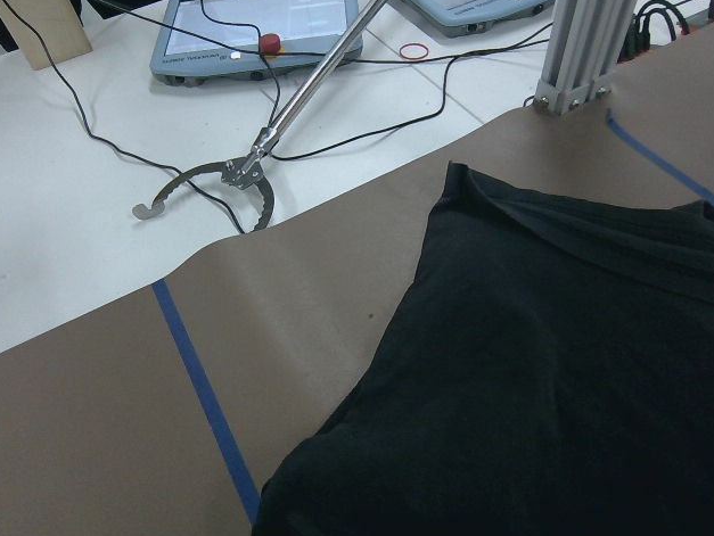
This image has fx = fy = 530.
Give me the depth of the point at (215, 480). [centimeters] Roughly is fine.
31cm.
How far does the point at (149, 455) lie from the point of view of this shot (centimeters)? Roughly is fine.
32cm.
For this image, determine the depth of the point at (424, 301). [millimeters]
360mm.
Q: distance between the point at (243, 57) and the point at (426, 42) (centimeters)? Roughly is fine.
26cm.
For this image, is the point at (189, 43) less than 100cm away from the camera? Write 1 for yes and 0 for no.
1
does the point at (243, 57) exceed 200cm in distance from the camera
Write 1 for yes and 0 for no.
0
